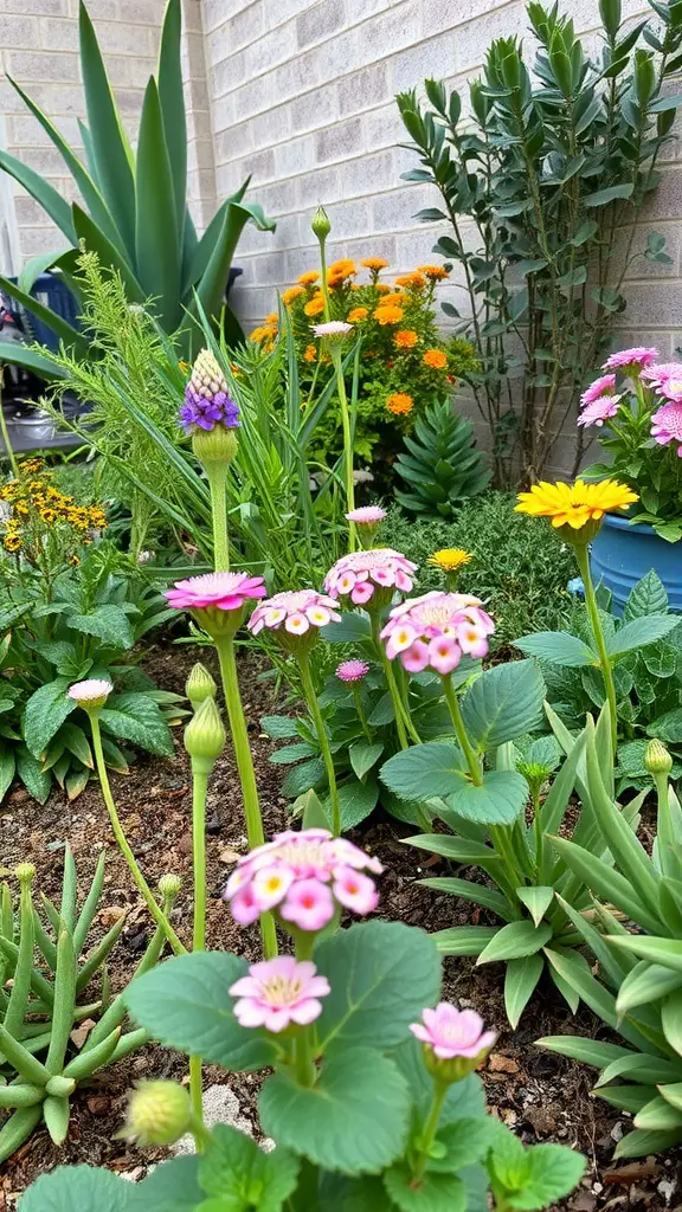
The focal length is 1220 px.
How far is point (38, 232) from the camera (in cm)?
305.8
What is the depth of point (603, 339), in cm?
165.1
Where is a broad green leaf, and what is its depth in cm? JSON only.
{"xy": [156, 216], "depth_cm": 226.3}
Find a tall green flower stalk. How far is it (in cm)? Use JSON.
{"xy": [203, 768], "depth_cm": 72.9}
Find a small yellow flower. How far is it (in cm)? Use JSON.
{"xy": [574, 502], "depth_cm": 88.5}
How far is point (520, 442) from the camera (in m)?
1.877
